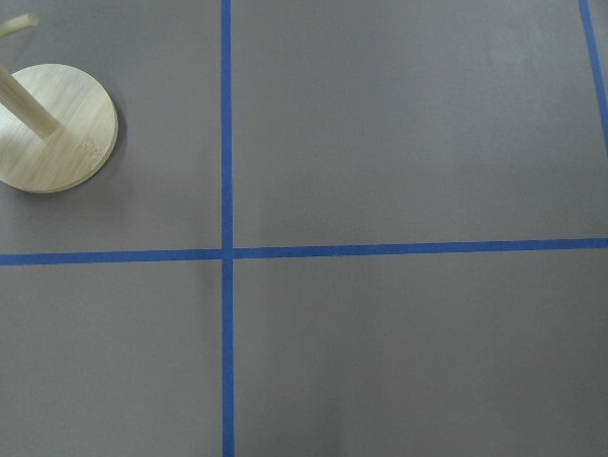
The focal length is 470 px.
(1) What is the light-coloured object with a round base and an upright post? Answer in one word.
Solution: Stand
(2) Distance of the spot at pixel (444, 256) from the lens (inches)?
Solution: 17.7 inches.
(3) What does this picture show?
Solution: A grey surface marked with straight blue lines, with part of a round-based wooden object at the upper left.
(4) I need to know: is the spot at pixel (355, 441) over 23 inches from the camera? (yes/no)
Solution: No.
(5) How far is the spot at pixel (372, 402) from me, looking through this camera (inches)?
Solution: 16.5 inches.
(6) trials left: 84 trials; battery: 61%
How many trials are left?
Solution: 84 trials
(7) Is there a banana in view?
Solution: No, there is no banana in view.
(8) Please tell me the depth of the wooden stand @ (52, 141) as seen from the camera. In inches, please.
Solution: 17.2 inches.
